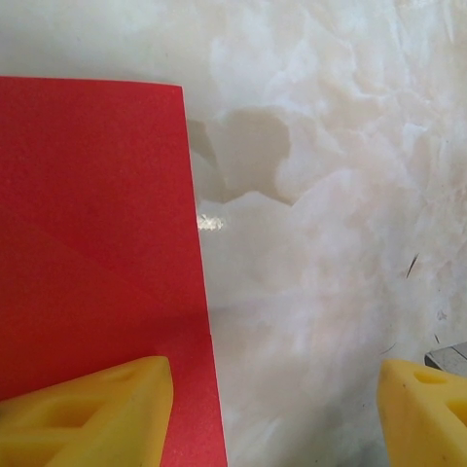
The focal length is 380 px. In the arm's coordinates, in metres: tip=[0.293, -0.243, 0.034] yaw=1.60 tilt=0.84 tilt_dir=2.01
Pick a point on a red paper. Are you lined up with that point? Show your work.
Red paper: pixel (85, 269)
Spot straight below the gripper: (220, 349)
Offset right in the image ≈ -0.035 m
Offset up in the image ≈ 0.029 m
Image right, in the arm's axes = (cos(yaw), sin(yaw)) = (cos(1.60), sin(1.60)) = (-0.029, 1.000)
Image up, in the arm's axes = (-sin(yaw), cos(yaw)) = (-1.000, -0.029)
Move = offset right × image right + offset up × image up = -0.035 × (-0.029, 1.000) + 0.029 × (-1.000, -0.029) = (-0.028, -0.036) m
Goal = tip + move = (0.293, -0.243) + (-0.028, -0.036) = (0.265, -0.279) m
Length of the move = √((-0.028)² + (-0.036)²) = 0.046 m
Lined up (within 0.02 m)? 0.046 ≥ 0.02, so no
